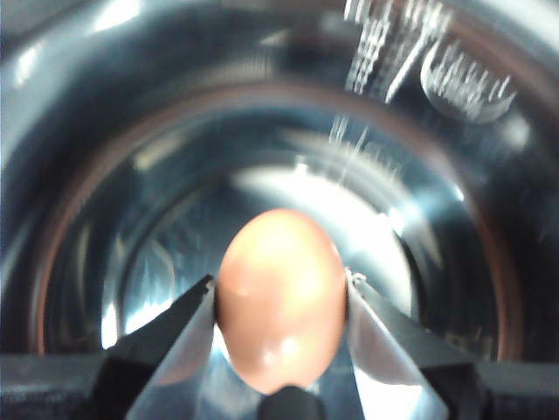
Seen from the camera, point (278, 346) lies at a depth of 11cm.
The picture puts the pot near (114, 140) at a depth of 14cm.
Between point (338, 225) and the egg near (279, 294), the greater distance from the camera belongs to point (338, 225).
Taking depth into account, point (494, 347) and the pot near (114, 140) are 16cm apart.
Point (65, 118) is at a depth of 12cm.
The depth at point (545, 27) is 10cm.
